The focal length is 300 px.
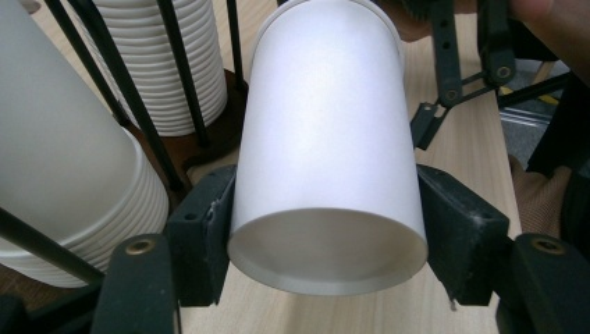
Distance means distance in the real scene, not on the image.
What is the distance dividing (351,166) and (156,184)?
0.435 feet

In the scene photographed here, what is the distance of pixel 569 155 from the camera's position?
37.5 centimetres

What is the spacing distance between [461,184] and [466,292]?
1.07 inches

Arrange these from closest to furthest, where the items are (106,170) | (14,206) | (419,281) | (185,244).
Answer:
1. (185,244)
2. (14,206)
3. (106,170)
4. (419,281)

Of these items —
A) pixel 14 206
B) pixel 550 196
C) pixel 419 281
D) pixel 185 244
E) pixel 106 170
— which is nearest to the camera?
pixel 185 244

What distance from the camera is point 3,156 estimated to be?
92 millimetres

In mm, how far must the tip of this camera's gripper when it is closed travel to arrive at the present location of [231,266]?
92

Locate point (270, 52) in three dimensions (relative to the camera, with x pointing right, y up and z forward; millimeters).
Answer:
(-8, 36, 94)

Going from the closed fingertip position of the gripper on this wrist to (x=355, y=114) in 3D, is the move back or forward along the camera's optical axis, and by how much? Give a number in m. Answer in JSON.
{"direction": "back", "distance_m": 0.039}

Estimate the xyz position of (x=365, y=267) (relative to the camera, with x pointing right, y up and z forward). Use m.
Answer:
(0.019, -0.028, 0.084)

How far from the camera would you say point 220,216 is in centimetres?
7.6

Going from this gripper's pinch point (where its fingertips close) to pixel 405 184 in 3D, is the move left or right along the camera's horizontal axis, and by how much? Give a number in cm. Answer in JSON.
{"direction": "right", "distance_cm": 1.7}

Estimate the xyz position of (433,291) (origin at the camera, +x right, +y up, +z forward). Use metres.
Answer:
(0.078, -0.070, 0.169)

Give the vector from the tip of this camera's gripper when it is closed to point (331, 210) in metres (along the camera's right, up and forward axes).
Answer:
(-0.002, -0.002, -0.051)

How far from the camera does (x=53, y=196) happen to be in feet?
0.36

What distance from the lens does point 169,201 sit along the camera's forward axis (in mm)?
184

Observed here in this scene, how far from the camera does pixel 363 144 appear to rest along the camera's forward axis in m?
0.07

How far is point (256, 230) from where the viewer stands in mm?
71

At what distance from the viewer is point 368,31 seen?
0.304 ft

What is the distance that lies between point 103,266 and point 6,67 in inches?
3.70

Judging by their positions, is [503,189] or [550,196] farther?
[550,196]

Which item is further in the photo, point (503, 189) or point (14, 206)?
point (503, 189)

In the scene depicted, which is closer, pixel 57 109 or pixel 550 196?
pixel 57 109

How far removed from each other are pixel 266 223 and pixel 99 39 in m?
0.10

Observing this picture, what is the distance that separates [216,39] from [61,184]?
129mm

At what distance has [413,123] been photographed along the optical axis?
0.15 meters

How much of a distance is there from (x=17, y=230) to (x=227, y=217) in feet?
0.23
